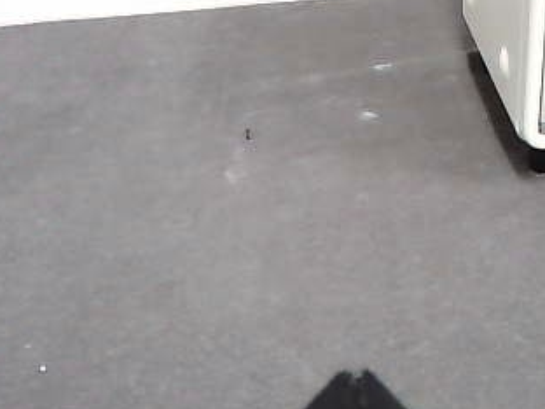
What's the distance to the spot at (467,46) from the camera position?
58.7 cm
Please tell me the depth of the spot at (39,116) as seen from the camera.
56.4 cm
Let me know the depth of the spot at (264,355).
31.9 cm
So how far away from us is the spot at (191,208) in this picture?
42.9 cm
Estimate depth: the spot at (331,404).
11.4 cm
